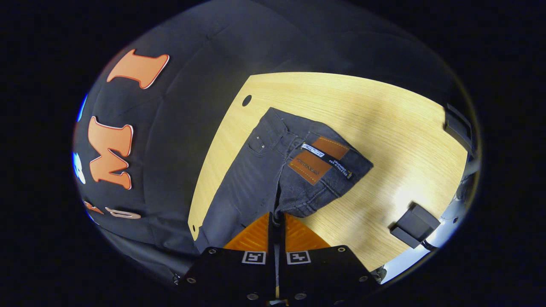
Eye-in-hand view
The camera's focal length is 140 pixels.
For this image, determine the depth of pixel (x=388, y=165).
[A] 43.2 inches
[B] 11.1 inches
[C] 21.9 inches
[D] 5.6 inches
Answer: D
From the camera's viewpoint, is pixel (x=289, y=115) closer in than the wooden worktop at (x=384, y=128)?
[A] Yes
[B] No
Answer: B
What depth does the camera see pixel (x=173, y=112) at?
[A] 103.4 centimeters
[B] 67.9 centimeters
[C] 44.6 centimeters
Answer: C
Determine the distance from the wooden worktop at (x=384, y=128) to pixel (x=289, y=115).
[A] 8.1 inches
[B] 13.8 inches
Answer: A
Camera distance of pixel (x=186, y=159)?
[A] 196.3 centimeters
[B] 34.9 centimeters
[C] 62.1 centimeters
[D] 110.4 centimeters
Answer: C
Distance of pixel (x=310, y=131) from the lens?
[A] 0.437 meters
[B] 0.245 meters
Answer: B
